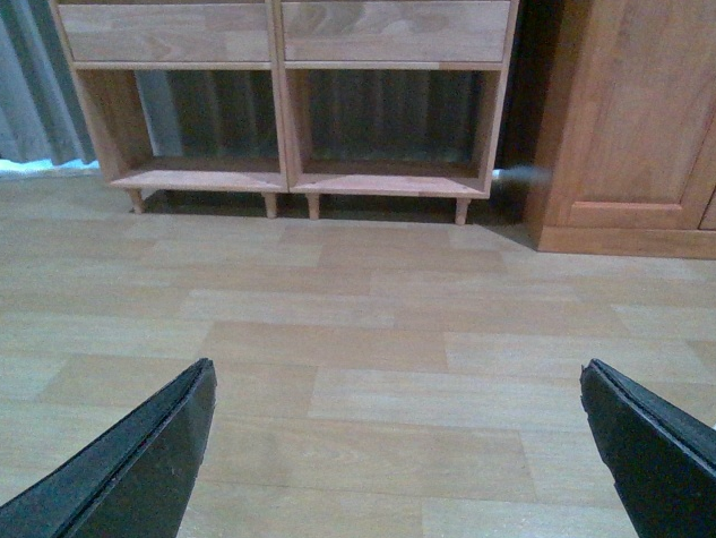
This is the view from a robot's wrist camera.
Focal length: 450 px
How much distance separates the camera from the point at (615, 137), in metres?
about 1.075 metres
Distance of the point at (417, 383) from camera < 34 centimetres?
no
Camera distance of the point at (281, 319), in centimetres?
about 97.2 centimetres
